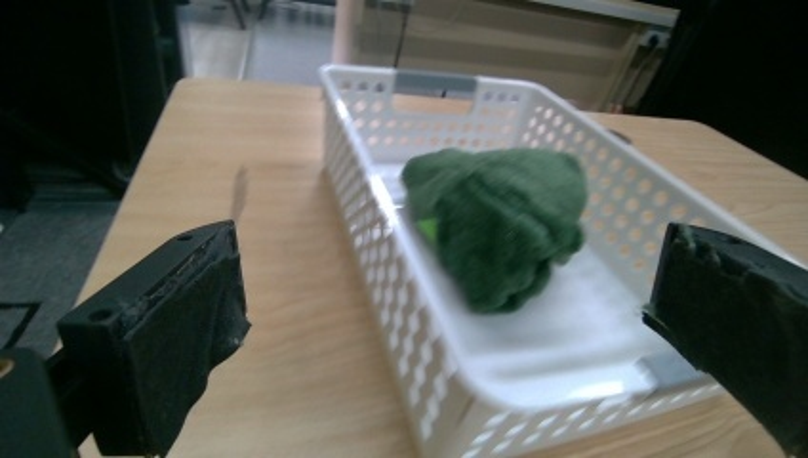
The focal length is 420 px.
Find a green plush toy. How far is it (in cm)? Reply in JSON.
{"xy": [494, 201], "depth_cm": 23.9}
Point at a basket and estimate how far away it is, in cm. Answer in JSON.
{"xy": [528, 378], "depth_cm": 22.5}
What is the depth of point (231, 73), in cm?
224.1
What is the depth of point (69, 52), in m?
1.037
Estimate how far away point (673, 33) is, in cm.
138.0
